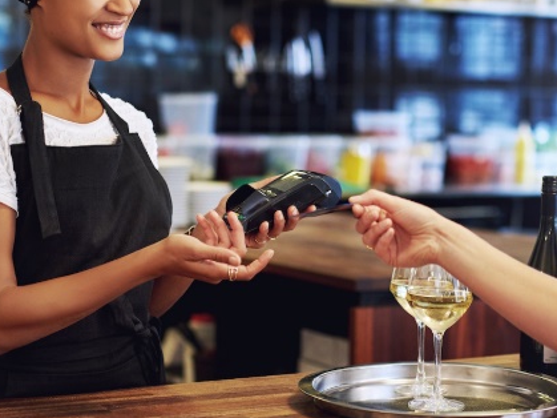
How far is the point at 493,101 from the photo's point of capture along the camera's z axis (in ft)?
26.6

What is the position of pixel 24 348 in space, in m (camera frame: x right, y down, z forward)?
(-0.43, 0.24, 2.15)

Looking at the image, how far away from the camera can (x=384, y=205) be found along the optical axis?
77.1 inches

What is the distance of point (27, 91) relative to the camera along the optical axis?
2165mm

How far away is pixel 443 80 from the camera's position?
26.0 ft

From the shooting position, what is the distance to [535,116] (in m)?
8.26

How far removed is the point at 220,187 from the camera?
5.43 m

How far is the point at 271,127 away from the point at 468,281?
18.0 ft

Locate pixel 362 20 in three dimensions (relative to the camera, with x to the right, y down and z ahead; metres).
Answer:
(0.52, -1.16, 7.59)

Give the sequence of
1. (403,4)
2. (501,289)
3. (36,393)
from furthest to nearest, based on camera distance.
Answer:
(403,4) > (36,393) > (501,289)

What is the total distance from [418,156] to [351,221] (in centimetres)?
268

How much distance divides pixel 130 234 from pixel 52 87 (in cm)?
30

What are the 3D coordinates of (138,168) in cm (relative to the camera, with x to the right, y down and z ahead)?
(-25, -7, 228)

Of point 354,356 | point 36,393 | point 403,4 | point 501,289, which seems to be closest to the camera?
point 501,289

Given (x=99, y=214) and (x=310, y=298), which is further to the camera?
(x=310, y=298)

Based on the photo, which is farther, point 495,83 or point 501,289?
point 495,83

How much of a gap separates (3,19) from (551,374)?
5055 mm

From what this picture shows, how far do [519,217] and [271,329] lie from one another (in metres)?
4.00

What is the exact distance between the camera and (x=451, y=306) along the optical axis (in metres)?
1.87

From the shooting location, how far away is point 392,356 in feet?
10.3

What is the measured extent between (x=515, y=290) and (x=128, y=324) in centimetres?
76

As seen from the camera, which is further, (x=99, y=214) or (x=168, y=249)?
(x=99, y=214)

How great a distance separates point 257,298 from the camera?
3.64m
